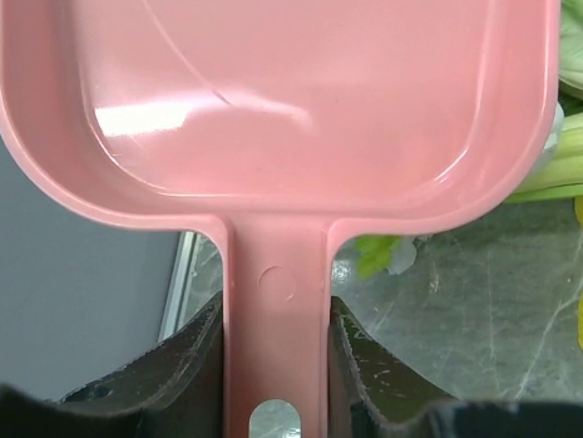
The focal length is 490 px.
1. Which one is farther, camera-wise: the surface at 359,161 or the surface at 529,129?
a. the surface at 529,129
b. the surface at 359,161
b
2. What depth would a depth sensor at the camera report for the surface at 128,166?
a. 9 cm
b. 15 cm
b
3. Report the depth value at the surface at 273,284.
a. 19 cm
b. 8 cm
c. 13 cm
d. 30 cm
c
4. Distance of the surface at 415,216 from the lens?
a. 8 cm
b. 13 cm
b
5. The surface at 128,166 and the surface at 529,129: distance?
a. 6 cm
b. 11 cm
b
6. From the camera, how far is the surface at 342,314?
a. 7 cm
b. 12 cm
b
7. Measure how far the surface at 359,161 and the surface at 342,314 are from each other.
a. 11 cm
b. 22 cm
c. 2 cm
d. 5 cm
d
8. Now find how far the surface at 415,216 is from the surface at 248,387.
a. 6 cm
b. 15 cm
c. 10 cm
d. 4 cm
a
